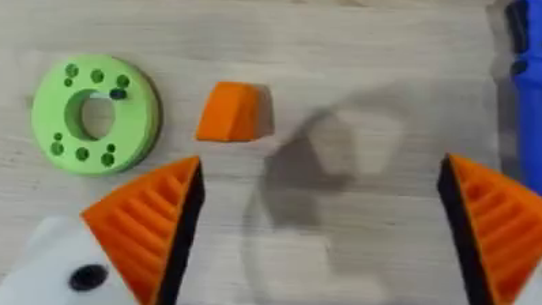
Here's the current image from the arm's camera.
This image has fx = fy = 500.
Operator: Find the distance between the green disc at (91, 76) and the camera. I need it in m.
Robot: 0.360 metres.
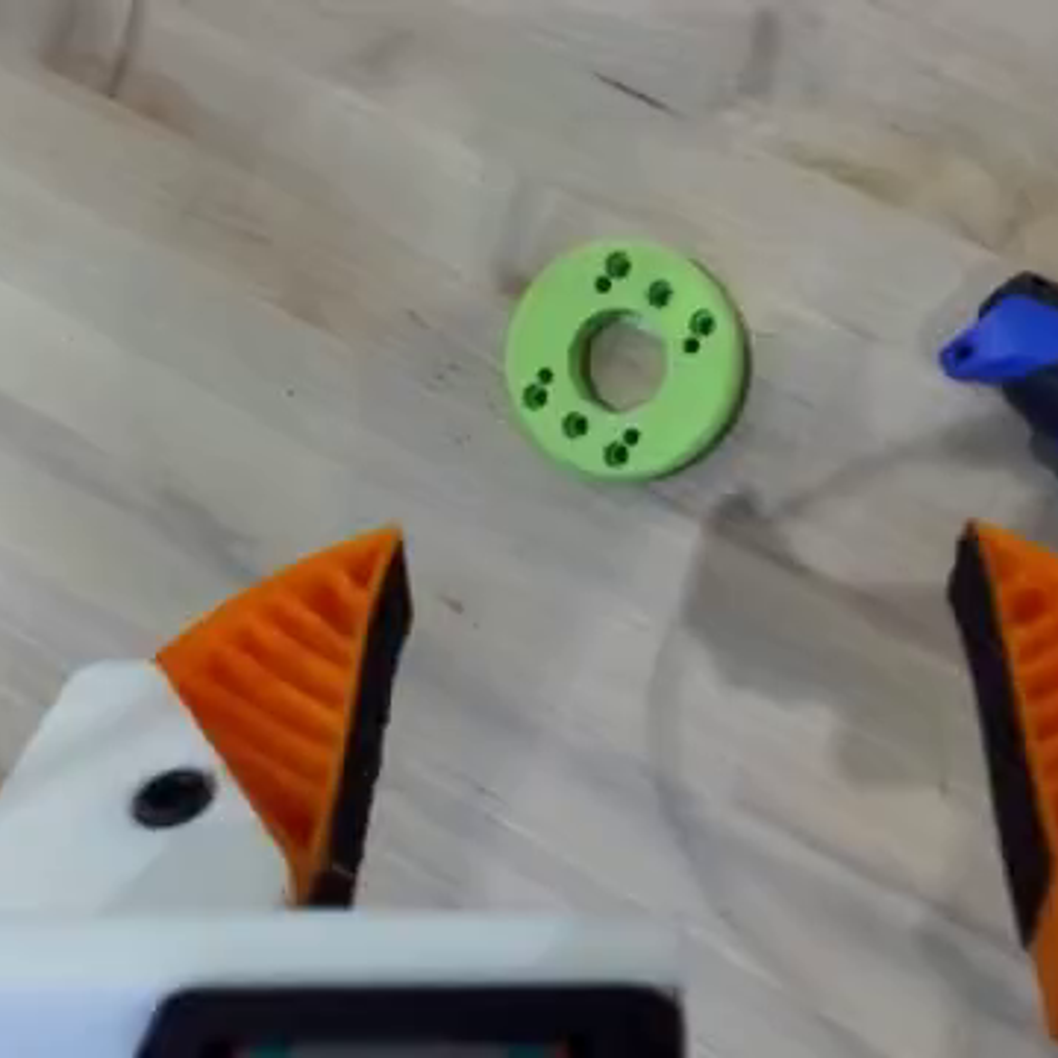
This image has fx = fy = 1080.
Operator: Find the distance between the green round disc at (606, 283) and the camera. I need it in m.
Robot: 0.397 metres.
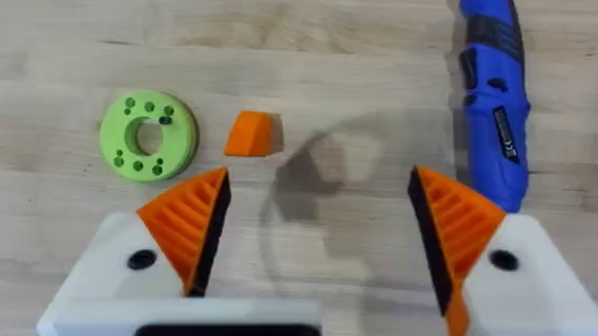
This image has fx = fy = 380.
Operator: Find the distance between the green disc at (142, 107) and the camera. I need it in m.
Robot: 0.358 metres.
